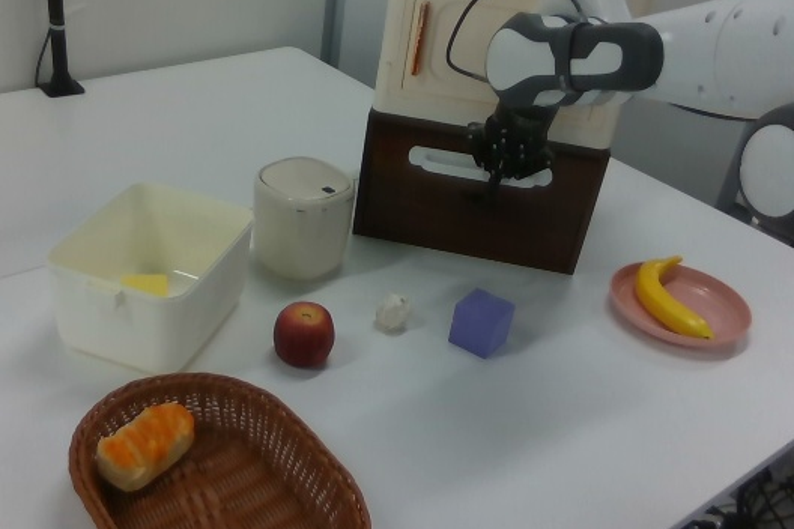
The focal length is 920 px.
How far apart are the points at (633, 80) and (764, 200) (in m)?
0.212
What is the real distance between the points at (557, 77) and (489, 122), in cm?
28.9
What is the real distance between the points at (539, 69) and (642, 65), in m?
0.138
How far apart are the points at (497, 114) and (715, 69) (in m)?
0.425
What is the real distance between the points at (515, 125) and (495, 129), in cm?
4.6
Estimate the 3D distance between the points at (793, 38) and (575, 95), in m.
0.307
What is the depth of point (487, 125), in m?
1.219
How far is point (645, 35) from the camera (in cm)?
82.7
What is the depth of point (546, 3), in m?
1.061
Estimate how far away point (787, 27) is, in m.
0.718
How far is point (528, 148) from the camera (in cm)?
122.2
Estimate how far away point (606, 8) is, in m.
1.011
